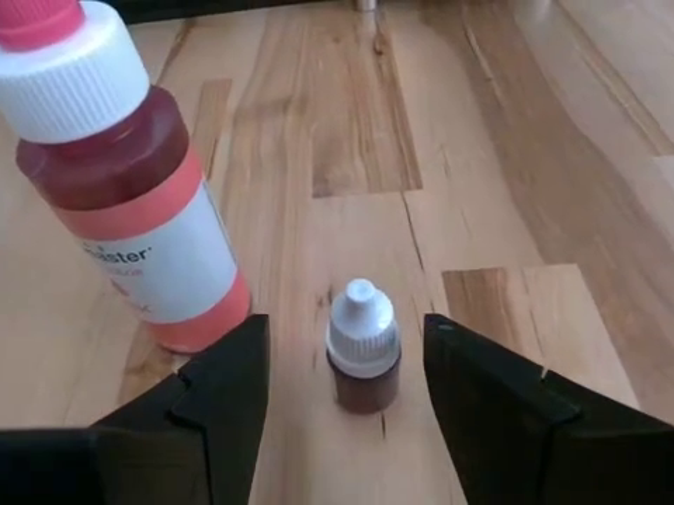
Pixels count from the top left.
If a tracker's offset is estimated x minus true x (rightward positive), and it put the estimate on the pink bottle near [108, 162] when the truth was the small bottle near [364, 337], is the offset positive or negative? negative
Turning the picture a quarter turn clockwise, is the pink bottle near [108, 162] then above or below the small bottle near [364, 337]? above
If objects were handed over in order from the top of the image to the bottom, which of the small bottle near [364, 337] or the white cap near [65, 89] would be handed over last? the small bottle
